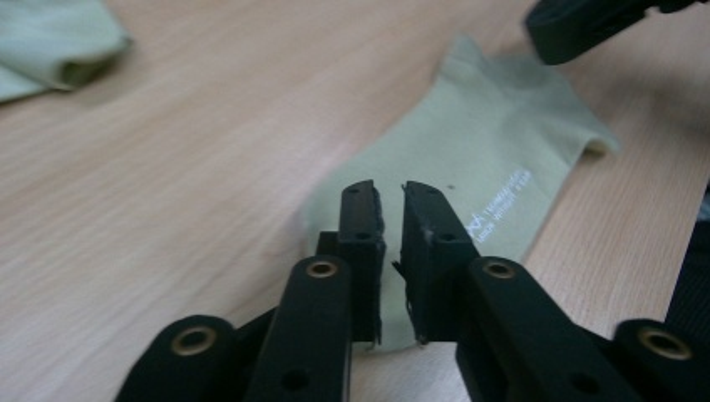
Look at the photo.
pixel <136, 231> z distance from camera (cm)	13
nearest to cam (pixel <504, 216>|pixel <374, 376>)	pixel <374, 376>
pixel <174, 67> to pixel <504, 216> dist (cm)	17
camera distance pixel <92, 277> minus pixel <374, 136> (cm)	-5
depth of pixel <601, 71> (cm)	23
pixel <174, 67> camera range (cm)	17
